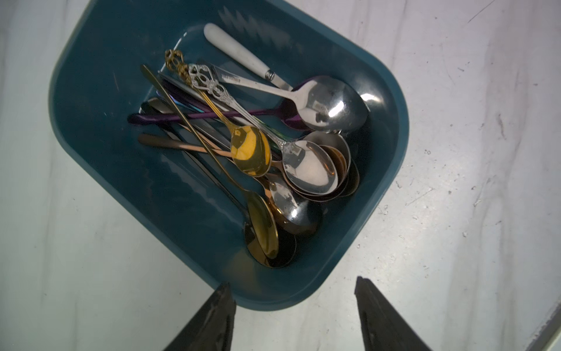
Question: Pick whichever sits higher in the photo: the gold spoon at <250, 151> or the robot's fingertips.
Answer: The gold spoon at <250, 151>.

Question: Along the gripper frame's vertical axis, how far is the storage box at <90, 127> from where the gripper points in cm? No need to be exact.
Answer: 5cm up.

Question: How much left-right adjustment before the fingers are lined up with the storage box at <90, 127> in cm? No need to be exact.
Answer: 16cm left.

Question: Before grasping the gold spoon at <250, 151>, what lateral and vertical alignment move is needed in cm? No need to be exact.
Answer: 3cm left and 4cm up.

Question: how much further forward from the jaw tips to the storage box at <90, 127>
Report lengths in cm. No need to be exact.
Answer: 9cm.

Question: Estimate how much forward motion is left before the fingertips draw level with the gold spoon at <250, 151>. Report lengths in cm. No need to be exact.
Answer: 7cm.

